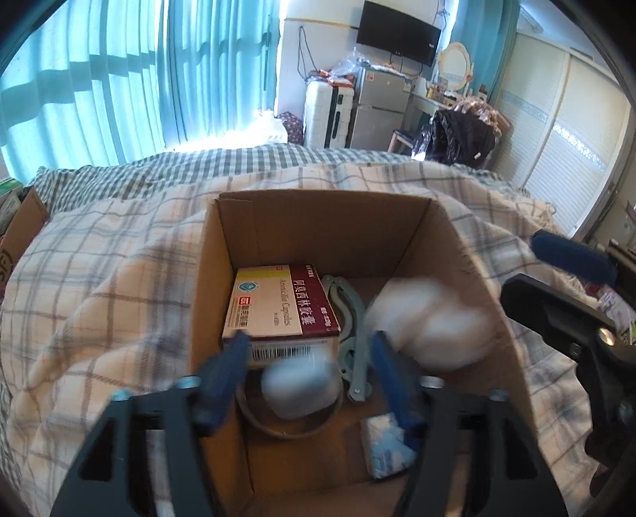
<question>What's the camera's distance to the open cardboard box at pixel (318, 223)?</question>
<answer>19.7 centimeters</answer>
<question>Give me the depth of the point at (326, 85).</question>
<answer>125.7 centimeters</answer>
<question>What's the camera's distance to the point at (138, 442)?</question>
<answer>4.9 centimeters</answer>
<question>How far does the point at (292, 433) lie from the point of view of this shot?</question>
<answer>16.2 centimeters</answer>
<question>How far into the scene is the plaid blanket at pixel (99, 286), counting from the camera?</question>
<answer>15.9 centimeters</answer>
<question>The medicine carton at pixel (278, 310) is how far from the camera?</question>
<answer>17.3 centimeters</answer>
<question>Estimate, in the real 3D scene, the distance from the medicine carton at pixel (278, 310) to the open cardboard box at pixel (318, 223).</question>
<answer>7.8 centimeters</answer>
